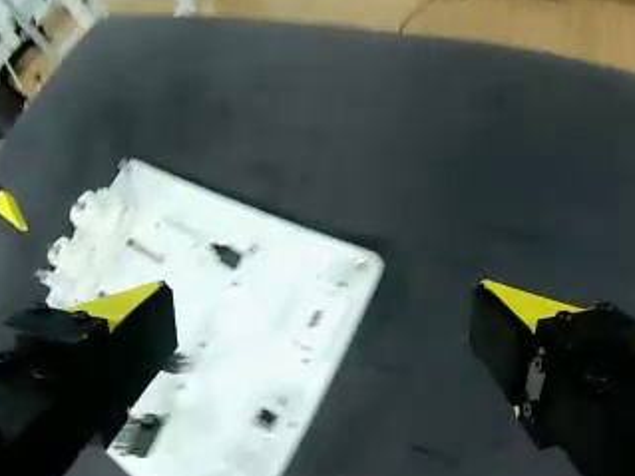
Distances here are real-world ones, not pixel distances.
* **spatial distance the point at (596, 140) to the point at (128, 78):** 553 millimetres
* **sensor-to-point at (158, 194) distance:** 393 millimetres
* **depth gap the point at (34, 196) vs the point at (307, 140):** 118 millimetres
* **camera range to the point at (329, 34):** 411 millimetres
